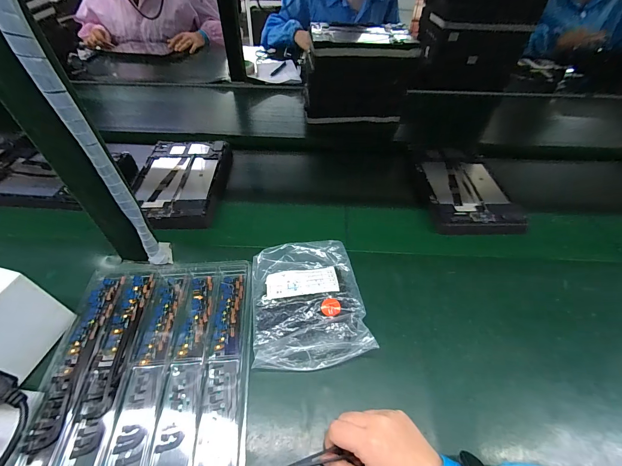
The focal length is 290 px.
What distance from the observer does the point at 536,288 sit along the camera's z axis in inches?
16.55

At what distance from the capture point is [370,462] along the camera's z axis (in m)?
0.25

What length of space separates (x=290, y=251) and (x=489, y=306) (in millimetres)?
290

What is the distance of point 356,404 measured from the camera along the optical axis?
32.1 cm

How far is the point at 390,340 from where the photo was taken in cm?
36.3

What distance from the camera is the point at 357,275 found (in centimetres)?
41.8

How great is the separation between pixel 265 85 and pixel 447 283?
0.83 m

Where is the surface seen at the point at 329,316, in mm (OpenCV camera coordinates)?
(24, 109, 378)

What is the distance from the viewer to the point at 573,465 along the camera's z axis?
28.7 centimetres

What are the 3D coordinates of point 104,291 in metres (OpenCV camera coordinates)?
(-0.281, 0.080, 0.394)

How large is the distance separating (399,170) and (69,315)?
76.0cm

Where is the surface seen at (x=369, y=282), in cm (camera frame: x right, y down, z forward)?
(8.4, 7.1, 41.4)

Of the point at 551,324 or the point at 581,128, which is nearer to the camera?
the point at 551,324

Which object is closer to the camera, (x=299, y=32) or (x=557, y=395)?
(x=557, y=395)

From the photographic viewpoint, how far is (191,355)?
1.137 feet

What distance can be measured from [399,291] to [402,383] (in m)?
0.12

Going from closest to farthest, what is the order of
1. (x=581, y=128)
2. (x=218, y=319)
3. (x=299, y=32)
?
(x=218, y=319) < (x=299, y=32) < (x=581, y=128)

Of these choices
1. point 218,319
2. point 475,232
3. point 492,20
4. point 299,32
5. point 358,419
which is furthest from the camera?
point 299,32

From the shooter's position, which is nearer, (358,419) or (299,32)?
(358,419)

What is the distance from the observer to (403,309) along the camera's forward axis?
1.299 feet

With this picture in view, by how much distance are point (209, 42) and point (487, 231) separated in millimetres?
1305

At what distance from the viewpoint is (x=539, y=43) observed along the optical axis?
1.09 meters

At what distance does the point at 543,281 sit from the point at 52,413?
0.64m
